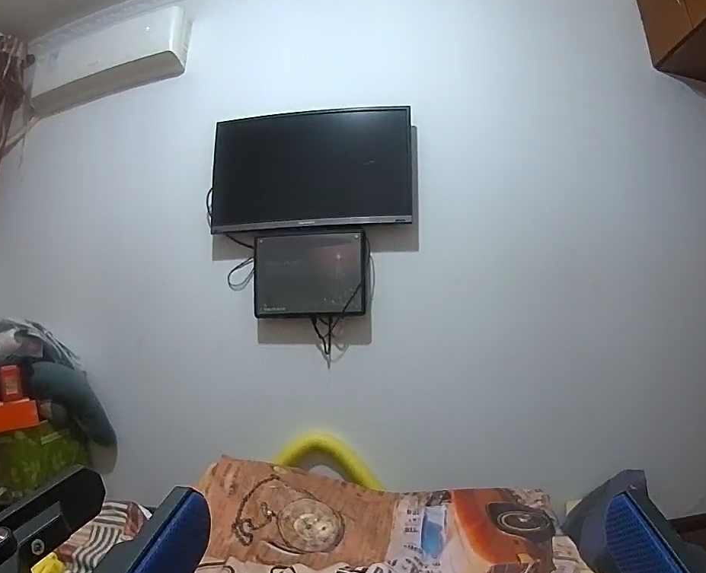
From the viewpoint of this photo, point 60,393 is 1.5 meters away.
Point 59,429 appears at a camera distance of 1.5 meters.
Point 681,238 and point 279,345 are 1.6 meters apart.
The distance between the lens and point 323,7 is 1.8 meters.
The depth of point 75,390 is 1.6 meters.
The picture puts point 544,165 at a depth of 1.6 meters.
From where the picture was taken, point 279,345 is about 1.7 meters away.
